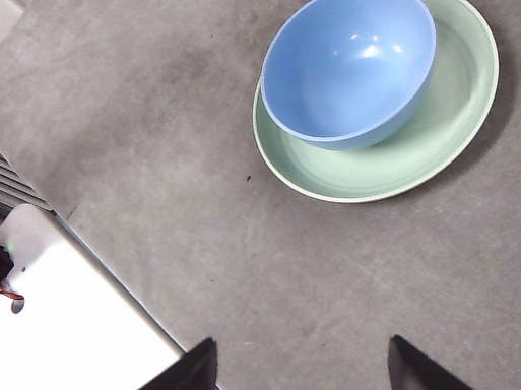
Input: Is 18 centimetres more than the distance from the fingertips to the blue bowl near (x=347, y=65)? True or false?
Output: false
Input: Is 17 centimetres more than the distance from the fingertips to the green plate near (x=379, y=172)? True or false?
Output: false
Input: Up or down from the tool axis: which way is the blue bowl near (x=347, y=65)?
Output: up
